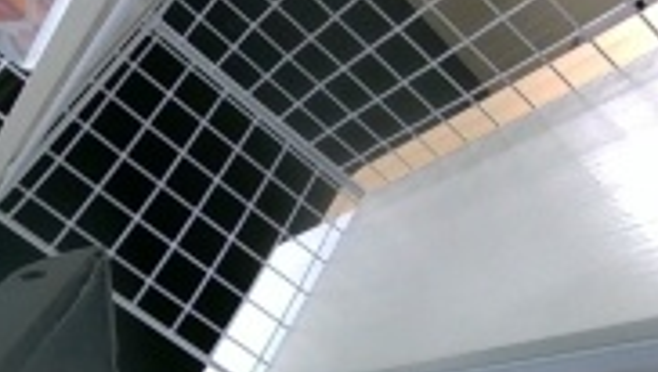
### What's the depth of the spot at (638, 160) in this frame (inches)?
11.4in

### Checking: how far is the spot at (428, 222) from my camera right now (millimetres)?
406mm

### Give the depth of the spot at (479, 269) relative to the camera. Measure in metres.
0.330m

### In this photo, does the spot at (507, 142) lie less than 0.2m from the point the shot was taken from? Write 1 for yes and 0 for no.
0

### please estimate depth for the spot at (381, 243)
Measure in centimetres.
43.7cm

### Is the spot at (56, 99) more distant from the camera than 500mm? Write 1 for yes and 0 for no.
0

